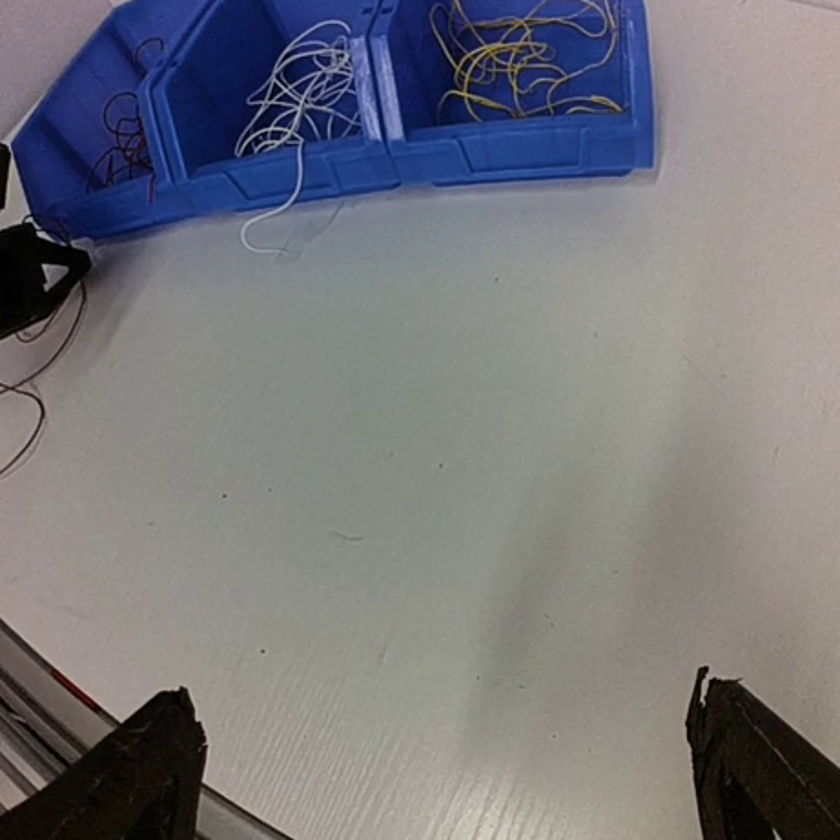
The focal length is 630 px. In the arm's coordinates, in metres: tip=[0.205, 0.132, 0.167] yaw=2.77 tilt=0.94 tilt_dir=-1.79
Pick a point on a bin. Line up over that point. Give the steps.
Bin: at (480, 153)
Spot straight below the gripper: (532, 709)
Gap right in the picture ~ -0.005 m
Gap up in the picture ~ 0.292 m
Picture right, in the arm's axes = (cos(yaw), sin(yaw)) = (cos(2.77), sin(2.77)) = (-0.932, 0.363)
Picture up, in the arm's axes = (-sin(yaw), cos(yaw)) = (-0.363, -0.932)
Move = gap right * picture right + gap up * picture up = -0.005 * (-0.932, 0.363) + 0.292 * (-0.363, -0.932) = (-0.101, -0.274) m
Target = tip + move = (0.205, 0.132) + (-0.101, -0.274) = (0.104, -0.142) m
Length of the move = sqrt((-0.101)**2 + (-0.274)**2) = 0.292 m
Already lined up (within 0.02 m)? 0.292 >= 0.02, so no
